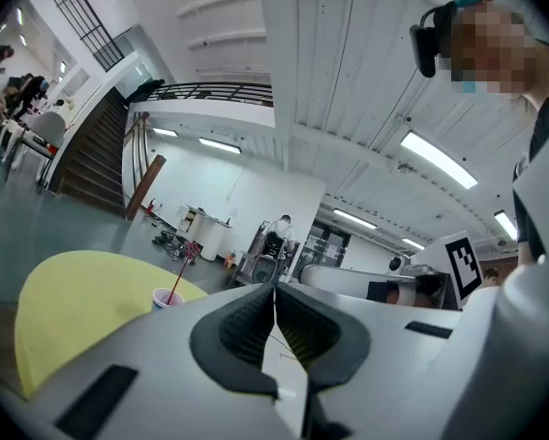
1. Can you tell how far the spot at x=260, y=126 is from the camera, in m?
about 2.01m
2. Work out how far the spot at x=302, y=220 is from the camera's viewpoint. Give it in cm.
about 293cm
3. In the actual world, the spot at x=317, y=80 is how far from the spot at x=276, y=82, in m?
about 0.46m
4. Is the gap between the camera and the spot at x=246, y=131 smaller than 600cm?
yep
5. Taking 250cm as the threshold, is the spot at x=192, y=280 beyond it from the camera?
nope
